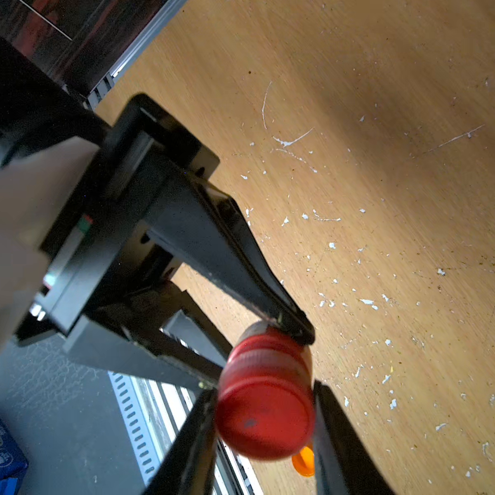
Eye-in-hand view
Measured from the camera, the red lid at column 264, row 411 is 0.082 m away.
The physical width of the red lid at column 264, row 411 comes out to 0.029 m.
